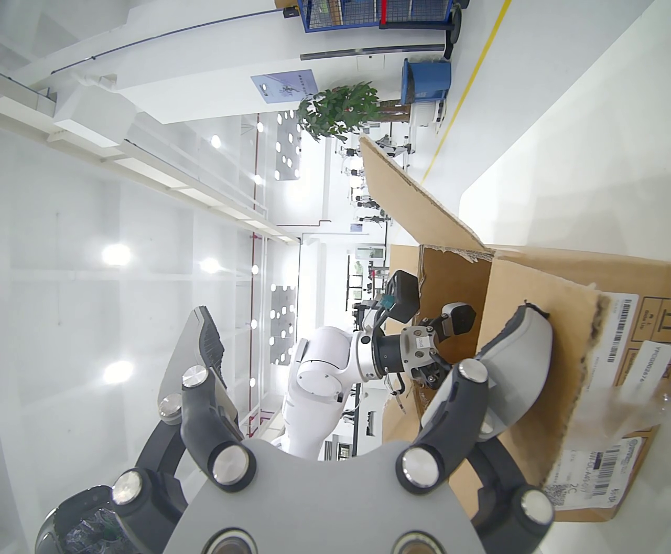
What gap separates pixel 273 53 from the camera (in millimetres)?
2149

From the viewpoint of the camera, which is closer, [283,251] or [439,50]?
[439,50]

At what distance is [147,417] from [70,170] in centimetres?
351.2

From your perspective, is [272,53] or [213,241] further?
[213,241]

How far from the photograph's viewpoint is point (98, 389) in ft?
10.40

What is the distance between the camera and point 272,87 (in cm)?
247.6

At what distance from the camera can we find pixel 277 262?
6048mm

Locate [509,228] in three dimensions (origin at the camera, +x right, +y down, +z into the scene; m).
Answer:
(0.343, -0.100, 0.472)

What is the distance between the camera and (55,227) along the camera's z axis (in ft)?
9.03

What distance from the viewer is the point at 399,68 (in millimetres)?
2221

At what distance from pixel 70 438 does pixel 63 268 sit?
200.8 cm

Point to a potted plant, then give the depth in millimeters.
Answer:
(341, 112), 2365 millimeters

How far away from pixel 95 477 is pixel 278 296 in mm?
4040

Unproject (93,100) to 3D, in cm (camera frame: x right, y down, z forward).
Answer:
(-249.2, -192.9, 244.9)

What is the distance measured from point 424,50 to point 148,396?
535.0 cm

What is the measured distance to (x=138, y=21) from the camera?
234.3 cm

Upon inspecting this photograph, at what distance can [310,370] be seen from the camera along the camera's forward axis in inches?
14.97

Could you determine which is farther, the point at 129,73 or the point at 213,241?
the point at 213,241
